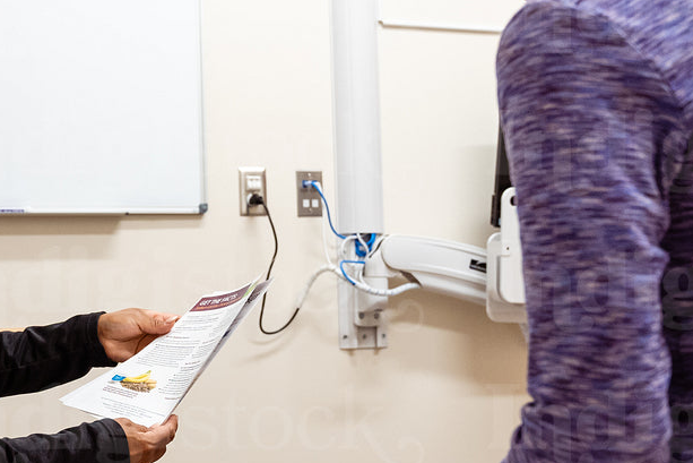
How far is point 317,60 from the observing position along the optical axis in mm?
2780

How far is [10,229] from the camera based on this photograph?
7.99 ft

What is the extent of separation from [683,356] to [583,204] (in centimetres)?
16

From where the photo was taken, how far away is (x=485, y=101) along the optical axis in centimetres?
296

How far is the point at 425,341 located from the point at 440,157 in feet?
1.57

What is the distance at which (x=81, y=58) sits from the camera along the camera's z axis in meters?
2.52

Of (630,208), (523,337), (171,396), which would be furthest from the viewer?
(523,337)

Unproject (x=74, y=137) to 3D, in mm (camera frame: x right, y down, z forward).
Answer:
(-642, -223, 2495)

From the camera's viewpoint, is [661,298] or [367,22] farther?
[367,22]

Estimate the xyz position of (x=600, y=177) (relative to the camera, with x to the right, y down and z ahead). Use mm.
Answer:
(176, -38, 802)

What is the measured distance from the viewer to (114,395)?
4.67ft

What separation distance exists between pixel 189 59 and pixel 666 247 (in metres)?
1.91

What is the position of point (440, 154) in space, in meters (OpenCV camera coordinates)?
(0.24, -0.20, 2.90)

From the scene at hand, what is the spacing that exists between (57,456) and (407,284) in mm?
1617

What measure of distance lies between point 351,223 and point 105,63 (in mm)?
725

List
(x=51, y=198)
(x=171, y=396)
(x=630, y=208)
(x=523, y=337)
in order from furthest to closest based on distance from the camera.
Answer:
(x=523, y=337), (x=51, y=198), (x=171, y=396), (x=630, y=208)

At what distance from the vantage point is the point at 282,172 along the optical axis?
2.73 metres

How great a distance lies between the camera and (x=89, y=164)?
98.8 inches

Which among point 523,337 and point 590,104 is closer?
point 590,104

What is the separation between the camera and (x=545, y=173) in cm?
82

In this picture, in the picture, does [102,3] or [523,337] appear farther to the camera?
[523,337]

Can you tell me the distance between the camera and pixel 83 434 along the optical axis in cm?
128

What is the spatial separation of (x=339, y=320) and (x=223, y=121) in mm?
580
